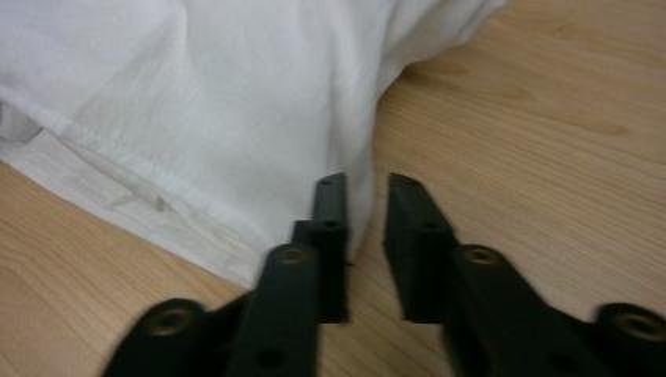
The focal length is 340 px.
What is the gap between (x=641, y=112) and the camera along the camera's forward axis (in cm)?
17.5

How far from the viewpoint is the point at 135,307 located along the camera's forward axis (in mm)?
151

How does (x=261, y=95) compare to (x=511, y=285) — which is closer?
(x=511, y=285)

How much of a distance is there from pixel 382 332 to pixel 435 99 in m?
0.122

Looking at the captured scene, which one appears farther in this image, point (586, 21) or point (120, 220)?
point (586, 21)

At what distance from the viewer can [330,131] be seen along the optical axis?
0.488 feet

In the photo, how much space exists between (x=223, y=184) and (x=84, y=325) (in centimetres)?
8.7

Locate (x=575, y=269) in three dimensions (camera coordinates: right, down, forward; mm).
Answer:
(101, 34, 141)

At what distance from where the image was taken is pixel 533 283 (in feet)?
0.459

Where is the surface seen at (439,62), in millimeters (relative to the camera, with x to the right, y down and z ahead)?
(62, -74, 198)

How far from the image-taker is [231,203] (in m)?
0.150

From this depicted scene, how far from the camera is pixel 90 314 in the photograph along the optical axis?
0.151 meters

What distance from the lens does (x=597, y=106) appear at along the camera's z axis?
0.178 meters

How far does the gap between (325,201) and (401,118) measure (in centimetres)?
10.8

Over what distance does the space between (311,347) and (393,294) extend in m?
0.101

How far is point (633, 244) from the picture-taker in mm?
145

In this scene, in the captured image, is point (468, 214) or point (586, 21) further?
point (586, 21)

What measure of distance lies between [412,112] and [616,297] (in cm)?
12.0

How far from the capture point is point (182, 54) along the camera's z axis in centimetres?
18.5

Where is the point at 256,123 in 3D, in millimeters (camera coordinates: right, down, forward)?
(-36, -31, 164)

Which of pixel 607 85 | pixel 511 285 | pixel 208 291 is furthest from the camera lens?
pixel 607 85

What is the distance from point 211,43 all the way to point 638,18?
9.98 inches

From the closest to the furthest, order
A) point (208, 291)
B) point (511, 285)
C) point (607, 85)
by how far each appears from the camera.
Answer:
1. point (511, 285)
2. point (208, 291)
3. point (607, 85)
